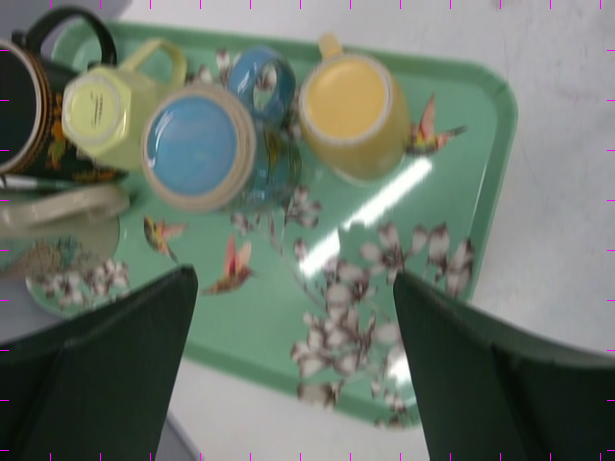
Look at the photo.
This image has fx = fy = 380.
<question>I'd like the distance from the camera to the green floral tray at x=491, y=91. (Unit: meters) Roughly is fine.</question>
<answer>0.30</answer>
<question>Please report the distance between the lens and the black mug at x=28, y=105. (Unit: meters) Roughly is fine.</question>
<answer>0.28</answer>
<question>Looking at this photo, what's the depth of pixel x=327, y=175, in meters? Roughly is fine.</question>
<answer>0.33</answer>
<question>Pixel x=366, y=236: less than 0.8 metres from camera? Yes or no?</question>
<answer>yes</answer>
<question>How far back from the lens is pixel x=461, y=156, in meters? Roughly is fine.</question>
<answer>0.31</answer>
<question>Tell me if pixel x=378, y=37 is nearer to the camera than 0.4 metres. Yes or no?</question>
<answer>yes</answer>
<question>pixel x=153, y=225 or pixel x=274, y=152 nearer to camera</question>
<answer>pixel x=274, y=152</answer>
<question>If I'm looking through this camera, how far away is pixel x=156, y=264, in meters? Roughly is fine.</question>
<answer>0.38</answer>
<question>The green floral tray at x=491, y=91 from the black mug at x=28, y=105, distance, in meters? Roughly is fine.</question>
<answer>0.35</answer>
